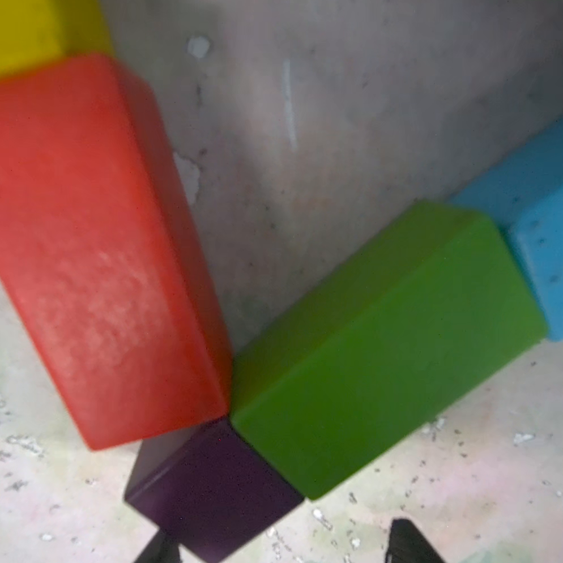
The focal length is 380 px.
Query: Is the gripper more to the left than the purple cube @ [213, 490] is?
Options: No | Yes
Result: No
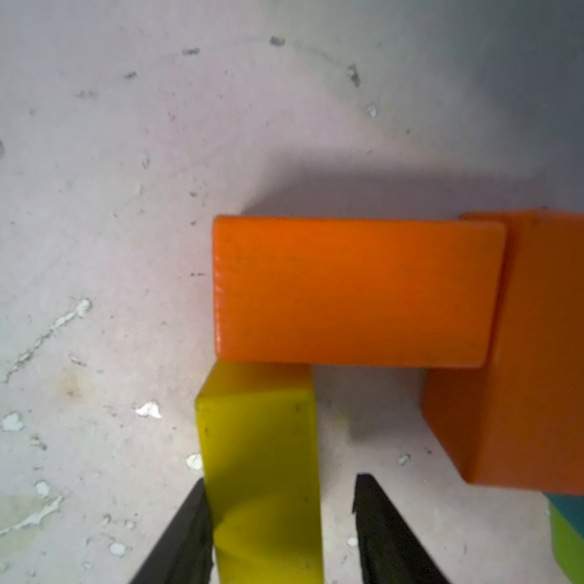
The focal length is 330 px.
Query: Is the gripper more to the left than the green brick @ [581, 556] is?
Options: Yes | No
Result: Yes
